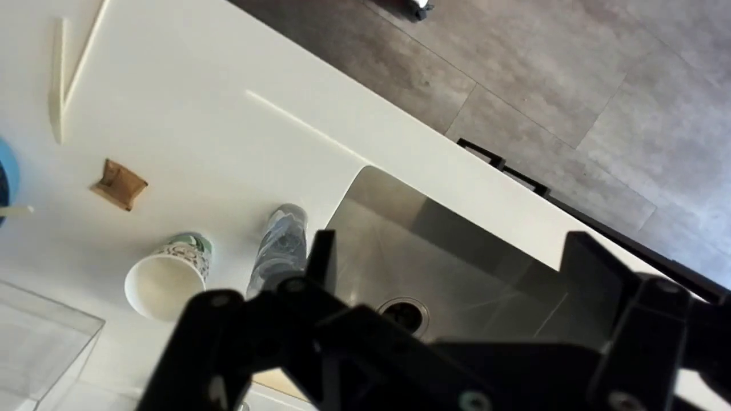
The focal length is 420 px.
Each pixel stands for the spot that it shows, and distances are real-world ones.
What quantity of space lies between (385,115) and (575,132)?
1230mm

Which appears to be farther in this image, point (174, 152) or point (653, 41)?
point (653, 41)

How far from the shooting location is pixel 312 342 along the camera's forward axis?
99 millimetres

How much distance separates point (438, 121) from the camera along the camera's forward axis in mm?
1465

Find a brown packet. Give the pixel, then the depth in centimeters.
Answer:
[119,185], 54.4 centimeters

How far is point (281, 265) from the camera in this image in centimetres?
42.4

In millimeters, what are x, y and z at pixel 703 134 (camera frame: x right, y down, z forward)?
(1276, -278, 1599)

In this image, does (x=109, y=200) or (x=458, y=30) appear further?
(x=458, y=30)

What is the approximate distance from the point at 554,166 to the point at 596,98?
0.276 meters

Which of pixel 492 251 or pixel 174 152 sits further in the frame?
pixel 492 251

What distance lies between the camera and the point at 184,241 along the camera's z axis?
20.89 inches

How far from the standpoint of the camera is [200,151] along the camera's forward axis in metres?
0.547

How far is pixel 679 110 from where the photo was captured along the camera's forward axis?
1.559 metres

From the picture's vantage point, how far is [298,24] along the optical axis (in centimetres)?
132.2

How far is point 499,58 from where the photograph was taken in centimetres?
142.5

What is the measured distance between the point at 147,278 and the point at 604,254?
515mm

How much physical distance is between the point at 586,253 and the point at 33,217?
65.3 centimetres

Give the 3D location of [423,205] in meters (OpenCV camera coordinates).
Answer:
(0.104, -0.004, 0.797)
